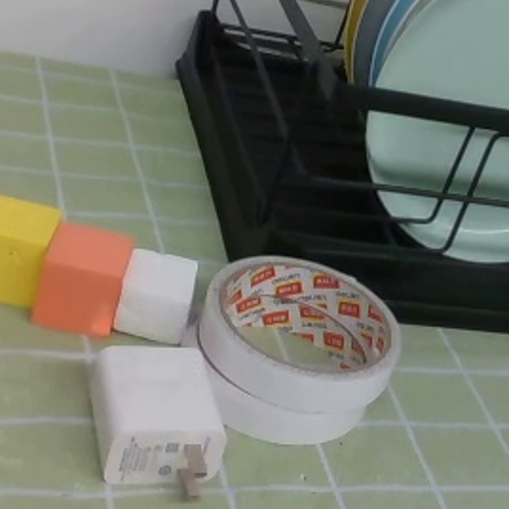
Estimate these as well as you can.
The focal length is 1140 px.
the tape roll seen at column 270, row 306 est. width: 8.9 cm
